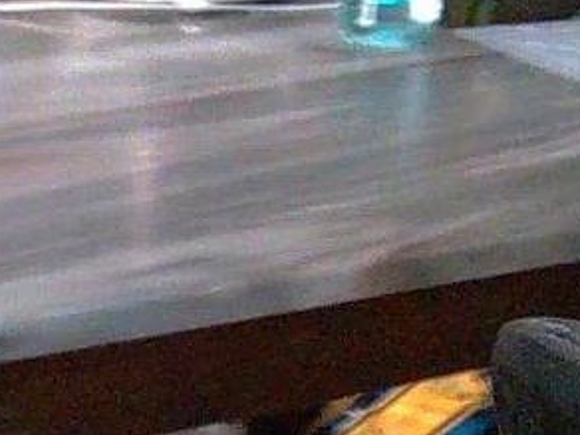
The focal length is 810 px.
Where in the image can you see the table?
(159,183)

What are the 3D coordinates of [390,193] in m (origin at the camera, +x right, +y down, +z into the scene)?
(0.038, -0.009, 0.326)

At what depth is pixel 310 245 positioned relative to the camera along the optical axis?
28.4 cm

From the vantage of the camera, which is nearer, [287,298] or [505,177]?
[287,298]

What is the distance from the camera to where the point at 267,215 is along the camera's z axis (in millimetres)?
301

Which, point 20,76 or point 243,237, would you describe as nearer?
point 243,237

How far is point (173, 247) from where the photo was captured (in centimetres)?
27.5

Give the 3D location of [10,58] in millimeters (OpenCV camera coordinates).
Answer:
(-170, -97, 484)

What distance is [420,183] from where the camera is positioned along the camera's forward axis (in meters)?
0.336

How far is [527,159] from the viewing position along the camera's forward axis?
0.365 meters

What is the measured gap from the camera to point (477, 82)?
468 millimetres

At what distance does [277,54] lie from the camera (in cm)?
50.5

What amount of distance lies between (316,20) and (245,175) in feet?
0.925

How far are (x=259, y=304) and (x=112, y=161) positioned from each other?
112 millimetres

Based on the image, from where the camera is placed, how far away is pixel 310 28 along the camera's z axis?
56.7 centimetres

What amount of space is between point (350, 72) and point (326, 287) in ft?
0.755

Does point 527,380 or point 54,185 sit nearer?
point 527,380

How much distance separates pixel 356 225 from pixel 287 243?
0.030 m
